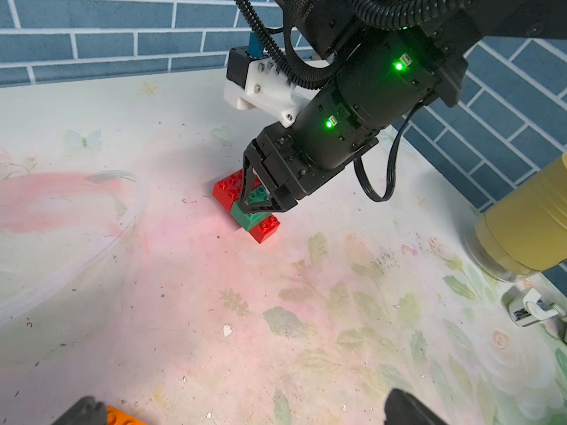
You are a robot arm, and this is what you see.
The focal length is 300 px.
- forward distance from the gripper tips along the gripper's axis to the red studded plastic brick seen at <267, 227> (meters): 0.257
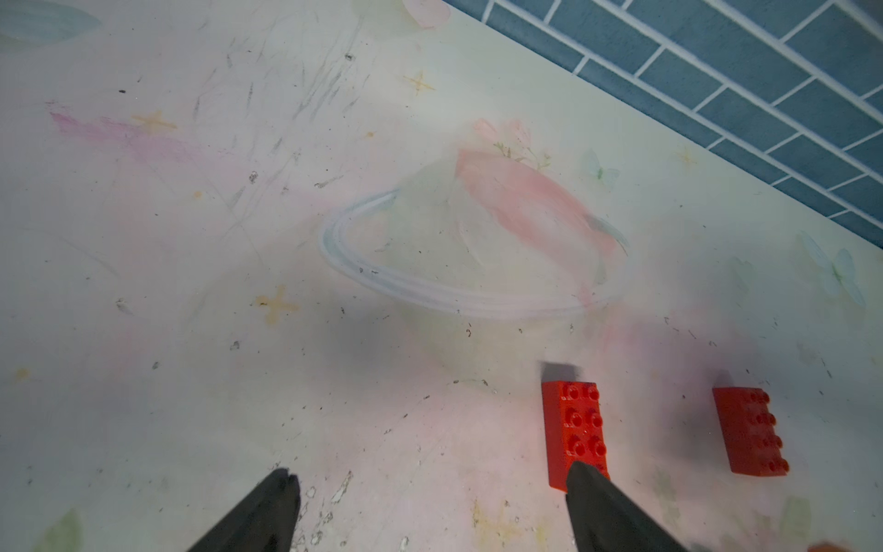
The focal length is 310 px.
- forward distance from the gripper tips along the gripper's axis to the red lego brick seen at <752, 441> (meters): 0.106
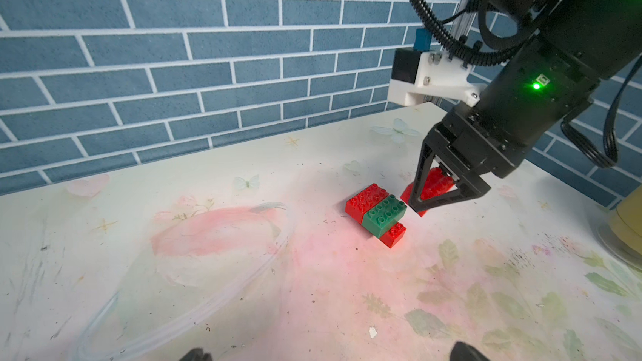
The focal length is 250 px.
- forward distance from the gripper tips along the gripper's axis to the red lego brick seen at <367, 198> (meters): 0.269
